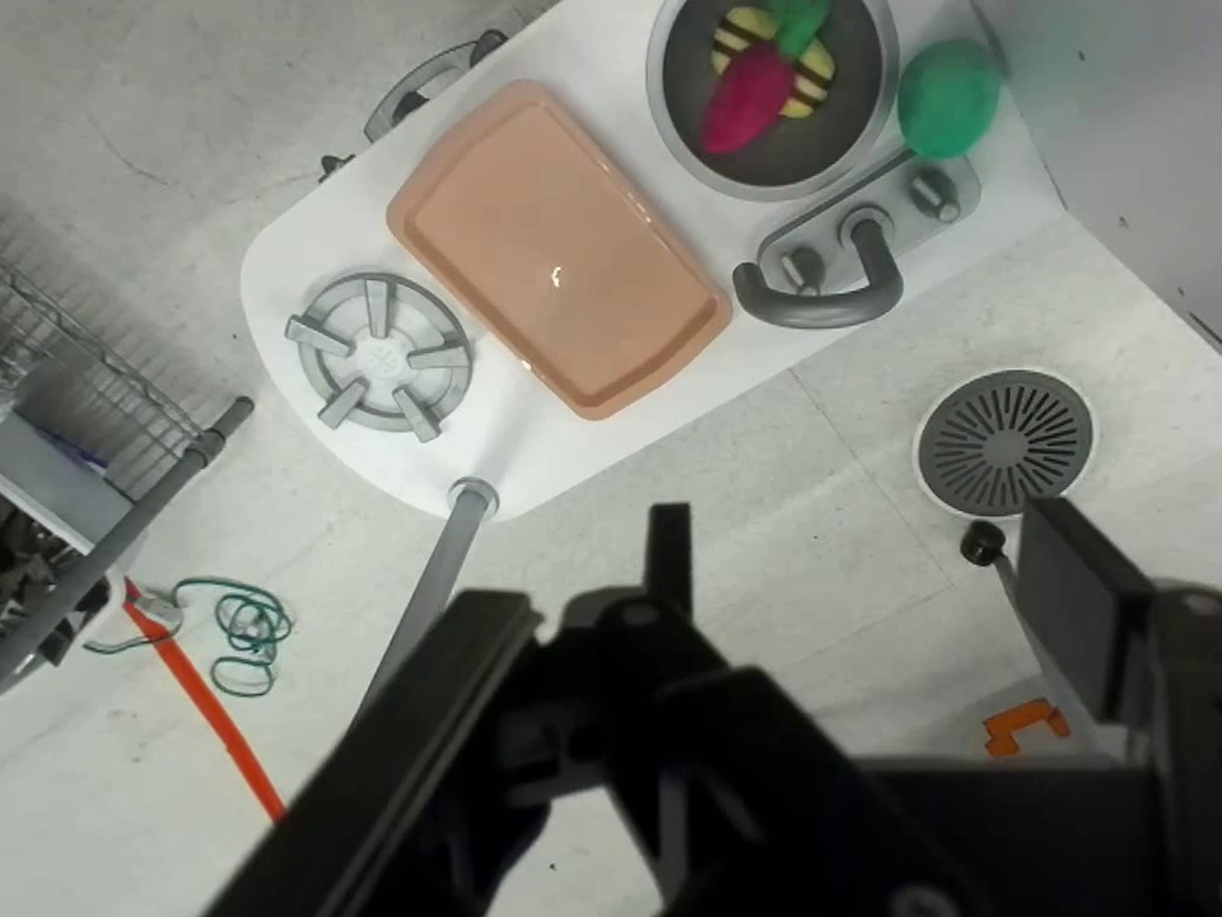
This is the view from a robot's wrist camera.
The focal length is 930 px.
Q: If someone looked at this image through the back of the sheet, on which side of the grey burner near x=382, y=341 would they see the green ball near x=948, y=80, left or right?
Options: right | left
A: left
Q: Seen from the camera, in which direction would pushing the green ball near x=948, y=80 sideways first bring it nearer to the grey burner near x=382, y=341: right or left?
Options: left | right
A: left
